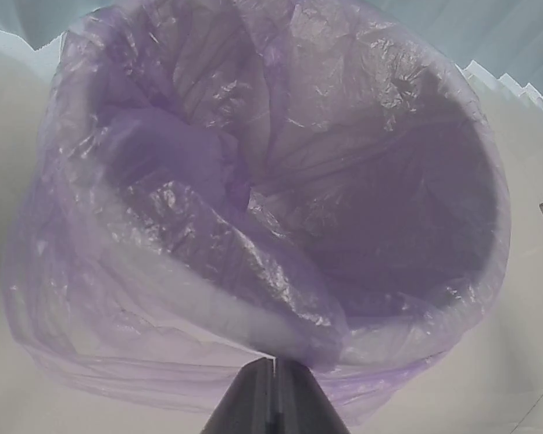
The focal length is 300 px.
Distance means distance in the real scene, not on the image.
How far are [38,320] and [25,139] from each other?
0.23 m

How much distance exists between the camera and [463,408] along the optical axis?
31.6 centimetres

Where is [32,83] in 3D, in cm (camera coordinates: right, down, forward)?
(-34.8, -19.2, 34.1)

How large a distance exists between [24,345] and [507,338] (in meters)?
0.64

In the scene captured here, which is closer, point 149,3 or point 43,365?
point 149,3

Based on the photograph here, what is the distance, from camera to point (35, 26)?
306 mm

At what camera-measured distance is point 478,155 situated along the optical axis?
14.9 cm

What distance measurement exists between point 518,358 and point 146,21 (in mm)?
618

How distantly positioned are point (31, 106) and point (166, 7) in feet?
1.10

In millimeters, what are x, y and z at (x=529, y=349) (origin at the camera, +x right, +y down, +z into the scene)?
(437, 228, 389)

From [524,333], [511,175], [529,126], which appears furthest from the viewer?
[529,126]

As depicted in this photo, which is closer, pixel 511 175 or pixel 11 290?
pixel 11 290

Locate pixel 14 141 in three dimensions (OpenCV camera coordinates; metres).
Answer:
(-0.327, -0.094, 0.302)

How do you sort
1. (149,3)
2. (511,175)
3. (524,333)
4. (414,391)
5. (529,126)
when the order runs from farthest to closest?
(529,126) → (511,175) → (524,333) → (414,391) → (149,3)

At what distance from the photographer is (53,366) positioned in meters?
0.23

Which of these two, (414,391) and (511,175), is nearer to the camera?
(414,391)

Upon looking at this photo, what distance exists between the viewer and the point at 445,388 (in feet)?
1.06

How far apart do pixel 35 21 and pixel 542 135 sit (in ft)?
4.32

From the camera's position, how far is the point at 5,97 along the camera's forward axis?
319 mm

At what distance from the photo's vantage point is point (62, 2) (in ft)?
1.04

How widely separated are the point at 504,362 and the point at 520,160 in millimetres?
540

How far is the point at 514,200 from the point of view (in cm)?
54.9

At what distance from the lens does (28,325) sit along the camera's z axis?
23.0 centimetres
